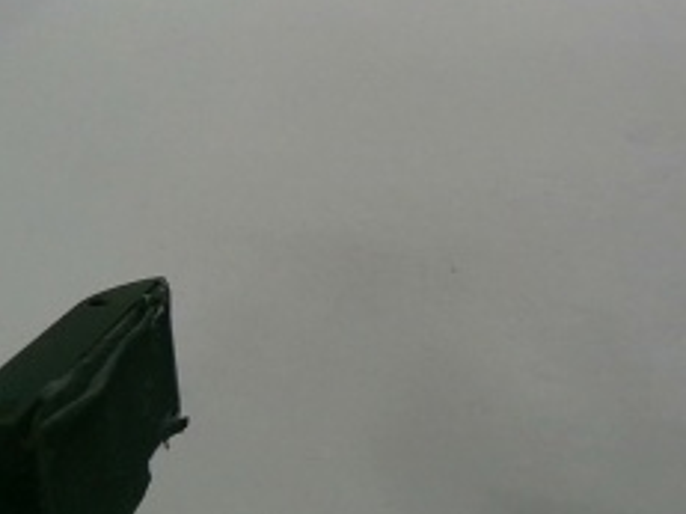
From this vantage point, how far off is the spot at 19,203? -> 21 cm
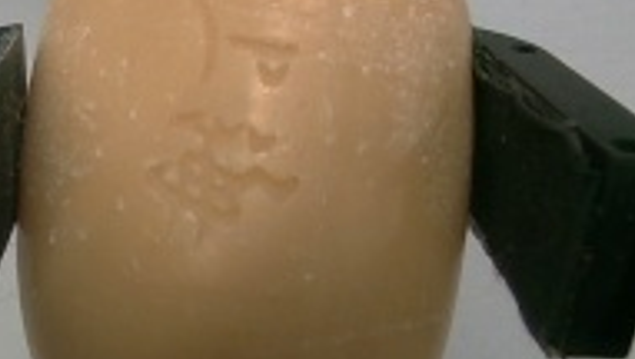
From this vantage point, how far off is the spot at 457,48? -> 10 cm
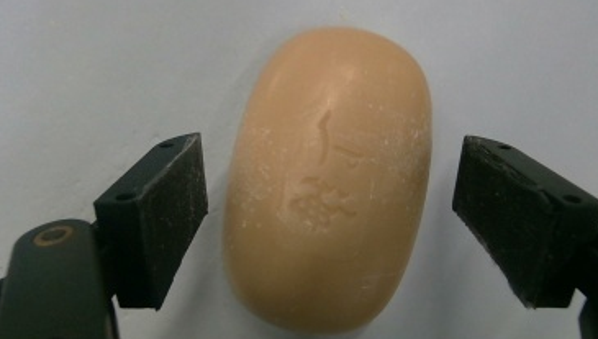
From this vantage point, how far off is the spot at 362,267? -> 10 cm
